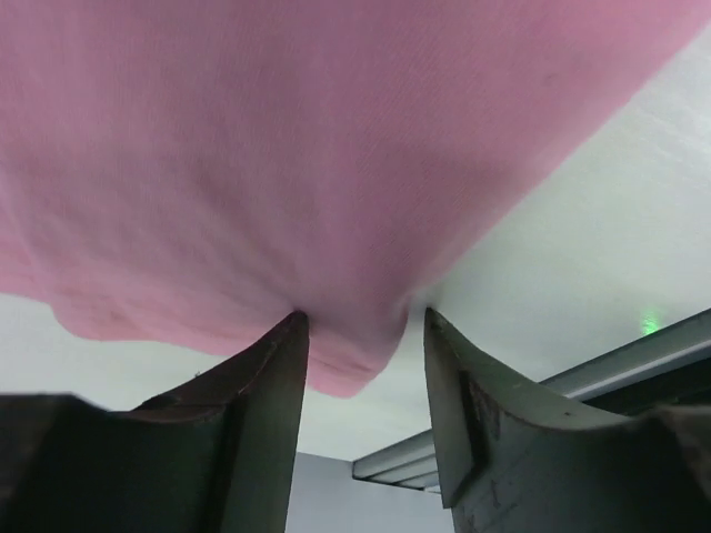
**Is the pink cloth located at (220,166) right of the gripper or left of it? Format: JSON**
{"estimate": "left"}

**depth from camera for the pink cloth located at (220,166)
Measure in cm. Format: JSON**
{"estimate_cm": 9.8}

